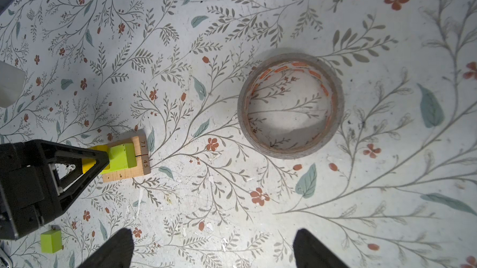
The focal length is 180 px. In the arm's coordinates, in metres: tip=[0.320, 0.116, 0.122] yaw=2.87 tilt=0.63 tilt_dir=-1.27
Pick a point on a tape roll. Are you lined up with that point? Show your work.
Tape roll: pixel (295, 77)
Going straight down, the gripper lands at: (249, 190)
Gap right in the image ~ 0.049 m
Gap up in the image ~ 0.111 m
Image right, in the arm's axes = (cos(yaw), sin(yaw)) = (cos(2.87), sin(2.87)) = (-0.963, 0.268)
Image up, in the arm's axes = (-sin(yaw), cos(yaw)) = (-0.268, -0.963)
Move = gap right * image right + gap up * image up = 0.049 * (-0.963, 0.268) + 0.111 * (-0.268, -0.963) = (-0.077, -0.094) m
Target = tip + move = (0.320, 0.116) + (-0.077, -0.094) = (0.243, 0.022) m
Distance to move = sqrt((-0.077)**2 + (-0.094)**2) = 0.122 m
Lined up (within 0.02 m)? 0.122 >= 0.02, so no
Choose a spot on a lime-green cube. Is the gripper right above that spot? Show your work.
Lime-green cube: pixel (50, 237)
Going straight down, the gripper lands at: (249, 190)
Gap right in the image ~ -0.329 m
Gap up in the image ~ -0.096 m
Image right, in the arm's axes = (cos(yaw), sin(yaw)) = (cos(2.87), sin(2.87)) = (-0.963, 0.268)
Image up, in the arm's axes = (-sin(yaw), cos(yaw)) = (-0.268, -0.963)
Move = gap right * image right + gap up * image up = -0.329 * (-0.963, 0.268) + (-0.096) * (-0.268, -0.963) = (0.343, 0.004) m
Target = tip + move = (0.320, 0.116) + (0.343, 0.004) = (0.663, 0.120) m
Distance to move = sqrt(0.343**2 + 0.004**2) = 0.343 m
Lined up (within 0.02 m)? 0.343 >= 0.02, so no
